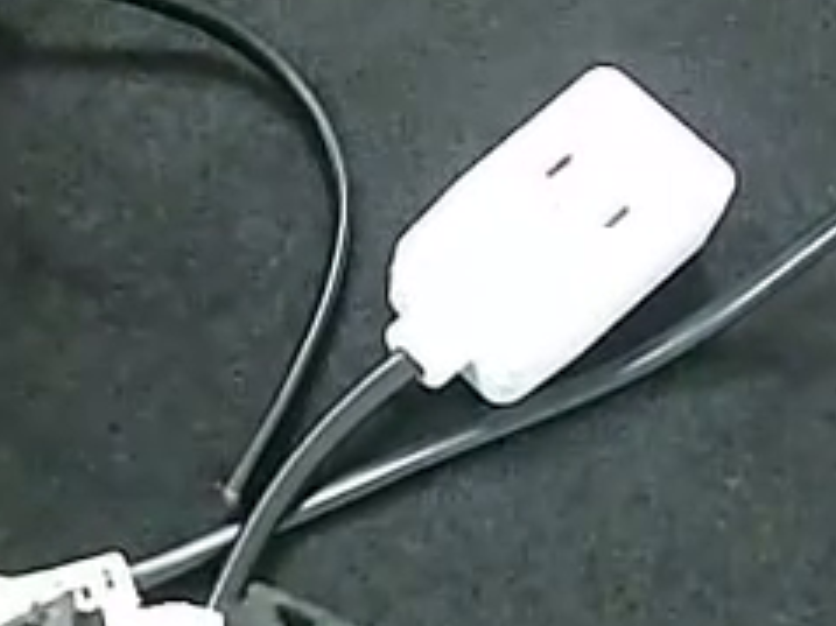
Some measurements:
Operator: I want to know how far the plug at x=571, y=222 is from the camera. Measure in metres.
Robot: roughly 0.237 metres
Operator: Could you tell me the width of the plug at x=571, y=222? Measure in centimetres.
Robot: roughly 3.2 centimetres
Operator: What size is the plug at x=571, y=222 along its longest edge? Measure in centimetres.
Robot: roughly 5.5 centimetres
